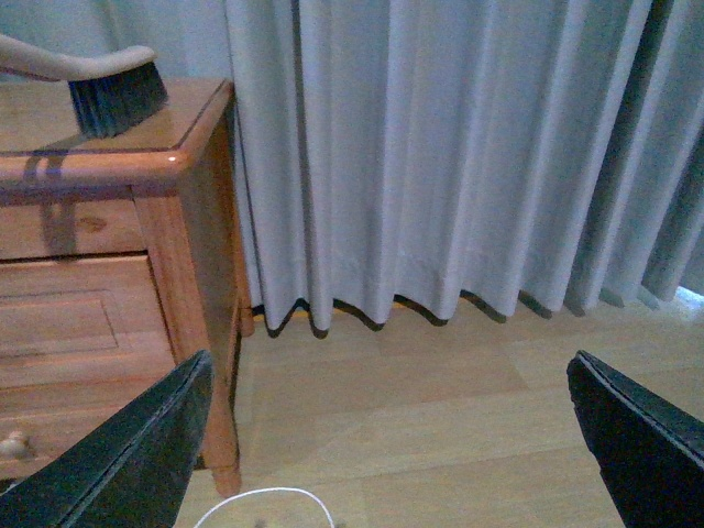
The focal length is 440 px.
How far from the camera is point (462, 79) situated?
70.2 cm

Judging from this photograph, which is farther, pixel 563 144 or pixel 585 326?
pixel 585 326

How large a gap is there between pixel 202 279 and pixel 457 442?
1.708 ft

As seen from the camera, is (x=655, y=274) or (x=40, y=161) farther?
(x=655, y=274)

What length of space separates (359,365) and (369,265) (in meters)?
0.209

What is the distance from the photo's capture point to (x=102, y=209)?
1.273ft

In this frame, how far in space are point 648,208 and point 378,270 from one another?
0.565m

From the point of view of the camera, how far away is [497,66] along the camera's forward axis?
27.13 inches

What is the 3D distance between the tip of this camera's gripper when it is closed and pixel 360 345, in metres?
0.871

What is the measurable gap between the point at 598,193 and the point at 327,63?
1.927 feet

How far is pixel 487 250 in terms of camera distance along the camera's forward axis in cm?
92.0

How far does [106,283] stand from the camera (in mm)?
417

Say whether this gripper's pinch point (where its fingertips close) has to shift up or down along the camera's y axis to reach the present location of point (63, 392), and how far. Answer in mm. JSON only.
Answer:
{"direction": "down", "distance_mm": 113}

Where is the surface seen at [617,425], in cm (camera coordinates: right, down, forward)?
(5.1, 3.0, 8.4)

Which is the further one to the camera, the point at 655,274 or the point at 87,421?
the point at 655,274

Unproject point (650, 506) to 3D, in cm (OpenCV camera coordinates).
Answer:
(5.3, 4.2, 7.7)

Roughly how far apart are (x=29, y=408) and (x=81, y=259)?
0.685 feet

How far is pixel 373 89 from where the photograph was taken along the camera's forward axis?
2.335 feet

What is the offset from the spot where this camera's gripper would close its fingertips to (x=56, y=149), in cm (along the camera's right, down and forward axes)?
(-26.2, -12.6, 27.3)

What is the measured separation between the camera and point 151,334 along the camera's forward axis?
0.453 m

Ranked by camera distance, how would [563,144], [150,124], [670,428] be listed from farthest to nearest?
[563,144], [150,124], [670,428]

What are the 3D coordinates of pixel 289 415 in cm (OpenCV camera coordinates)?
(-11.3, 26.5, 79.0)

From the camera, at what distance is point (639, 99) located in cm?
73.6

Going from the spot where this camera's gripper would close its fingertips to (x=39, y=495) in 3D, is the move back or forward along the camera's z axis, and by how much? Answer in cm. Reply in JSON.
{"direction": "back", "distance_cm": 3.9}

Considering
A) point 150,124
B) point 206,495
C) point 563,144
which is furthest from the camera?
point 563,144

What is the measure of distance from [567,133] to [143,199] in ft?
2.358

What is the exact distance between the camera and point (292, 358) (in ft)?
3.021
